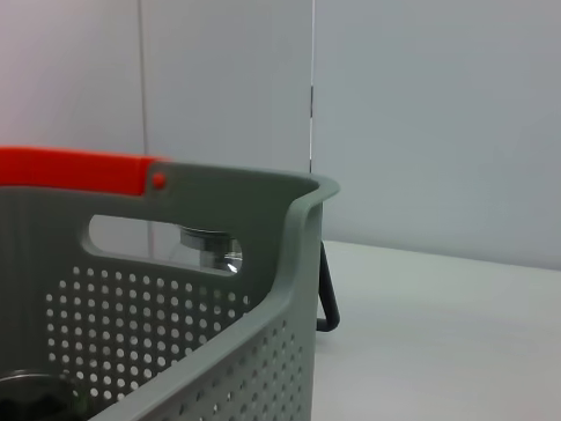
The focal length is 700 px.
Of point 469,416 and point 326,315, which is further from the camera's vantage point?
point 326,315

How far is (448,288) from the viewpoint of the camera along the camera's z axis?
0.76 m

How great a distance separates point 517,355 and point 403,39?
0.44 meters

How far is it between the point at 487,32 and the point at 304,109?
0.818 ft

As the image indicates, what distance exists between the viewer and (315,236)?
0.32m

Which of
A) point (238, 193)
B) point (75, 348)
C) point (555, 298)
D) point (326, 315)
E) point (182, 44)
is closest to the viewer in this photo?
point (238, 193)

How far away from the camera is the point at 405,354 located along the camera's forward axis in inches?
23.54

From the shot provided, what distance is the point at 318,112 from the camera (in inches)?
36.97

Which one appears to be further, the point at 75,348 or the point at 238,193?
the point at 75,348

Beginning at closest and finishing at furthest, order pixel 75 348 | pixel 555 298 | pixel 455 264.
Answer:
pixel 75 348
pixel 555 298
pixel 455 264

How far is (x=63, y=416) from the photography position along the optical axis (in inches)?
16.78

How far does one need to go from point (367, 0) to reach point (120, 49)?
40.6cm

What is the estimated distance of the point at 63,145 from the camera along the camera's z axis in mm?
534

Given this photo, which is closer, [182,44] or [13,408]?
[13,408]

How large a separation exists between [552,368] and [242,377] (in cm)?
39.4

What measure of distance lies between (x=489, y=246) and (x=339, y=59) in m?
0.31

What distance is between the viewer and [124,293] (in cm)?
43.2

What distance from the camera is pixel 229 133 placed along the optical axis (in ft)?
3.27

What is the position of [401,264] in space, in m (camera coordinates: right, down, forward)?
(0.147, 0.065, 0.849)

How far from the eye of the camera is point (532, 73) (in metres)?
0.82

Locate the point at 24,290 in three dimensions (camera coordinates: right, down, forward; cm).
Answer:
(-16.0, 5.0, 44.7)

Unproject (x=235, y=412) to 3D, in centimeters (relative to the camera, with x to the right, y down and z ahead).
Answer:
(-1.7, 7.6, 26.5)

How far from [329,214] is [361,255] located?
0.10m
